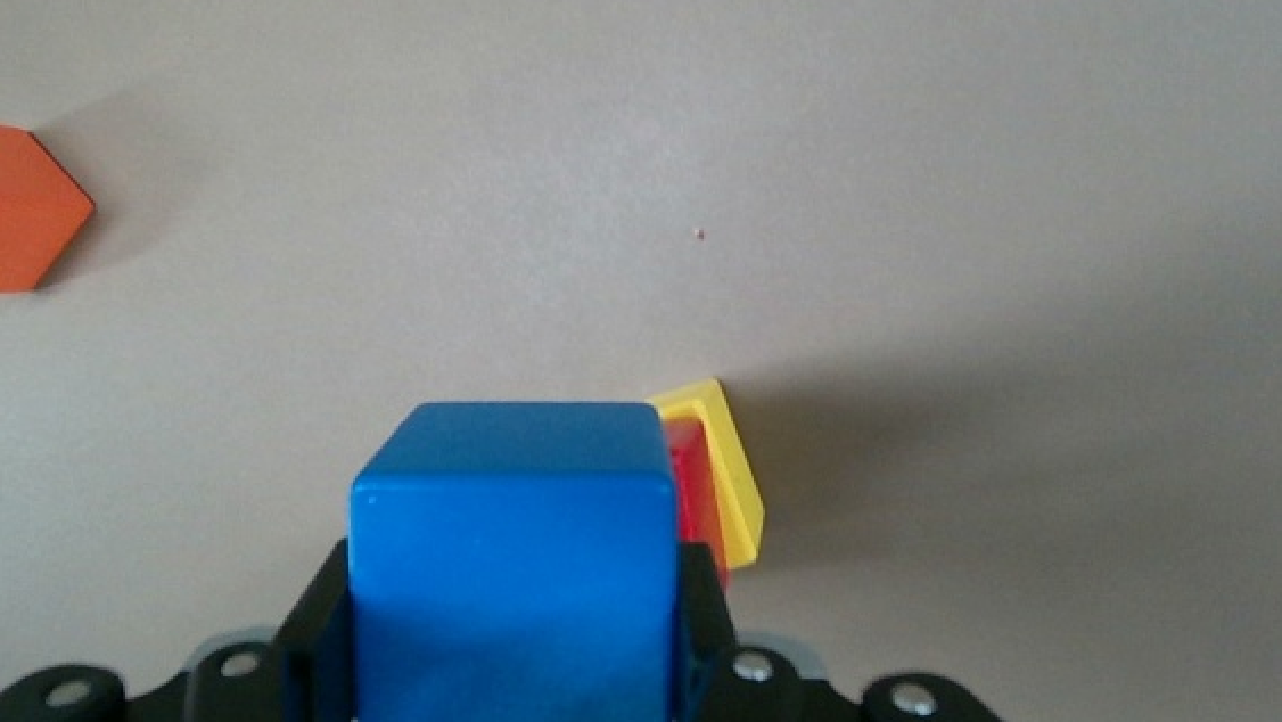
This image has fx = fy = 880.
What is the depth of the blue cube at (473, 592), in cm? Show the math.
Physical size: about 5.1 cm
Opposite edges: (351, 592), (677, 592)
Apparent size = 677 - 351 = 326 px
Depth = focal length * physical size / apparent size = 880 * 5.1 / 326 = 13.8 cm
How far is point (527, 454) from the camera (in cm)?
15.0
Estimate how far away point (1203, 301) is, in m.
0.264
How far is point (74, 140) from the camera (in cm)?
36.3
